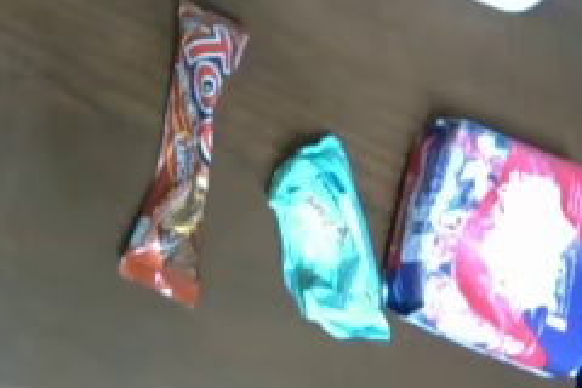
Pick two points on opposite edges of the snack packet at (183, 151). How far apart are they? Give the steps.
Physical span ~ 16.8 cm
Endpoints: (157, 290), (209, 14)
Span in the image = sqrt((209 - 157)**2 + (290 - 14)**2) = 281 px
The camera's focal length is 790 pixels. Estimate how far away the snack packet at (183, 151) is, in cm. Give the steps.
Distance from the camera = focal length * physical span / span in the image = 790 * 16.8 / 281 = 47.2 cm
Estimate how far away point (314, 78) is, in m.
0.53
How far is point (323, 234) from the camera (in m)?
0.47
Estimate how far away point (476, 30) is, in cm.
57.6
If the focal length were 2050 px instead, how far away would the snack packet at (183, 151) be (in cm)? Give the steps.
Distance from the camera = focal length * physical span / span in the image = 2050 * 16.8 / 281 = 122.6 cm
